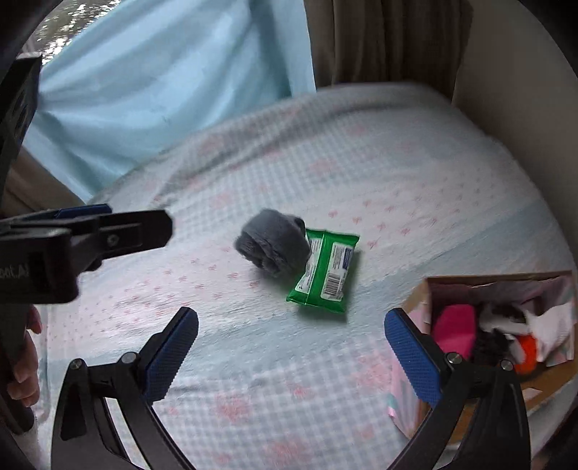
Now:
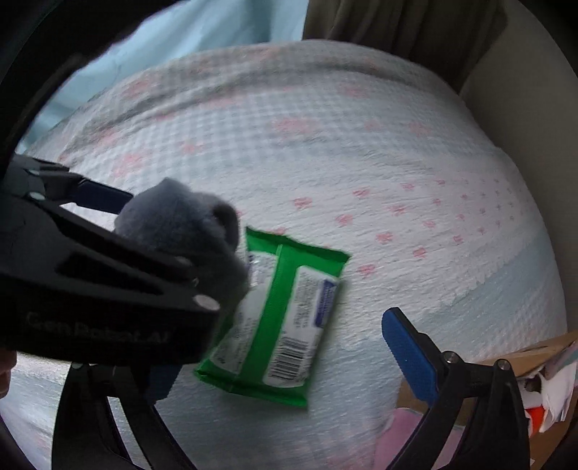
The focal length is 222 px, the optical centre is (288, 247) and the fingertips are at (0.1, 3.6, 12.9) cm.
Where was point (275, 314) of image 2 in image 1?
[324, 263]
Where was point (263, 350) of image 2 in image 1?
[319, 280]
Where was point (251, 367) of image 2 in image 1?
[314, 289]
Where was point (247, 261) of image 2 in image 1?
[309, 242]
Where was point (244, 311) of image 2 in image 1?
[309, 263]
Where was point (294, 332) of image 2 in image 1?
[333, 271]
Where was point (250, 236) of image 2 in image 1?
[308, 232]
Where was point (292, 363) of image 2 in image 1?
[334, 286]
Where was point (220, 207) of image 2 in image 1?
[295, 219]
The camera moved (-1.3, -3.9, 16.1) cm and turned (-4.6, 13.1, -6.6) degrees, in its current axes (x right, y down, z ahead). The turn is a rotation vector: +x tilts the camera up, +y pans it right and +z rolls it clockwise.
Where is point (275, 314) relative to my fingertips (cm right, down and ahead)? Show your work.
Match in image 1: (324, 263)
Lens distortion: small
With the camera's turn undone = (324, 263) rotated by (4.6, -13.1, 6.6) degrees = (272, 246)
Parallax in y = 246 - 314 = -68 px
Pixels from centre = 246 - 247 = -1 px
Depth = (focal length * move down - pixels from centre * move ahead) / parallax = (222 * (-3.9) - (-1) * 16.1) / (-68) = (-865.8 - (-16.1)) / (-68) = -849.7 / (-68) = 12.5 cm
Right of the camera = (x - centre x) * depth / focal length = (275 - 288) * 12.5 / 222 = -0.7 cm
Down from the camera = (y - centre y) * depth / focal length = (314 - 247) * 12.5 / 222 = 3.8 cm
Offset = (right, down, depth) - fingertips = (-0.7, 3.8, 12.5) - (0.1, 3.6, 12.9) = (-0.8, 0.2, -0.4) cm
Would the fingertips close on that exact spot? yes
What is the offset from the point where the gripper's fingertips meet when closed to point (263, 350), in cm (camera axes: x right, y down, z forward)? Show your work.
Match in image 1: (319, 280)
Lens distortion: too large to triangulate
Estimated depth ≈ 11.6 cm
Right of the camera ≈ -1.4 cm
Down from the camera ≈ 5.9 cm
Offset = (right, down, depth) - fingertips = (-1.4, 5.9, 11.6) - (0.1, 3.6, 12.9) = (-1.5, 2.3, -1.3) cm
Would the fingertips close on that exact spot? no
